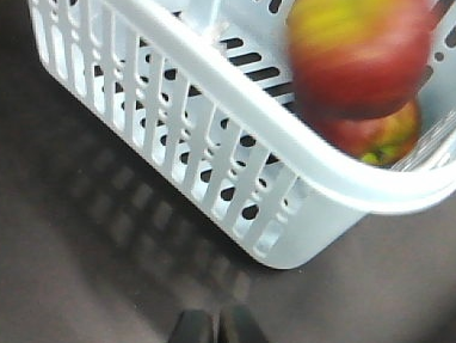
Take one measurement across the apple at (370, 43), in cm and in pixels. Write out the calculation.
Actual size ~ 8.1 cm
Edge pixels: (287, 24), (427, 56)
Size in pixels = sqrt((427 - 287)**2 + (56 - 24)**2) = 144 px
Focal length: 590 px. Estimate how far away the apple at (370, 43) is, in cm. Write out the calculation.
Distance = focal length * actual size / size in pixels = 590 * 8.1 / 144 = 33.2 cm
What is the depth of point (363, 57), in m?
0.31
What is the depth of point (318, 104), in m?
0.34
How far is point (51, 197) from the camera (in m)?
0.35
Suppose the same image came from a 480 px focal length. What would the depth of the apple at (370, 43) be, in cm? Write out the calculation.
Distance = focal length * actual size / size in pixels = 480 * 8.1 / 144 = 27.0 cm
